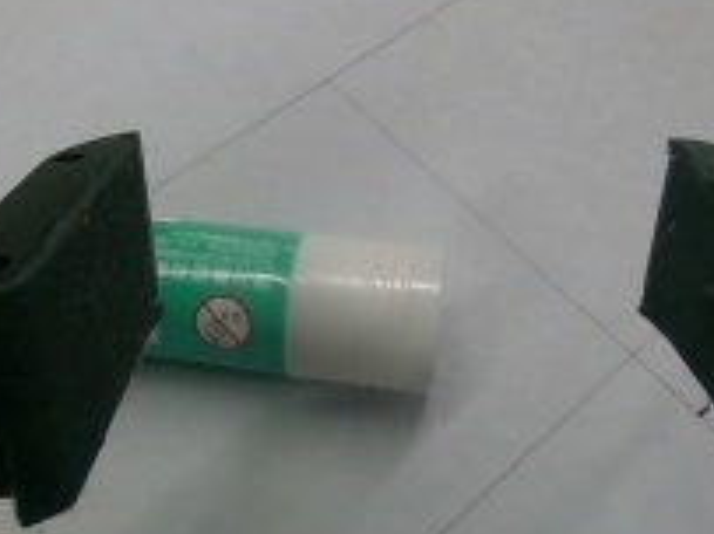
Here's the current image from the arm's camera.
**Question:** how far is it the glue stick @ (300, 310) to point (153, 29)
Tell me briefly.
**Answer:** It comes to 102 mm.

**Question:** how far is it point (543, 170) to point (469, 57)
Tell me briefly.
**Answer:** It comes to 37 mm.

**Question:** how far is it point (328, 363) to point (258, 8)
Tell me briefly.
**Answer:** It comes to 108 mm.

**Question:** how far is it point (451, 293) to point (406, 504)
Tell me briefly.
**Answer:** It comes to 43 mm.

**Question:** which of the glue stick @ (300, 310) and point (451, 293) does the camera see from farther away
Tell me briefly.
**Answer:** Farther: point (451, 293)

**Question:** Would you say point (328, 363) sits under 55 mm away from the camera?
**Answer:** no

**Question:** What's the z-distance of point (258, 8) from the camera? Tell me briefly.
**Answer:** Somewhere near 196 mm.

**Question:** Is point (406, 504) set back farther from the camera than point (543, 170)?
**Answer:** no

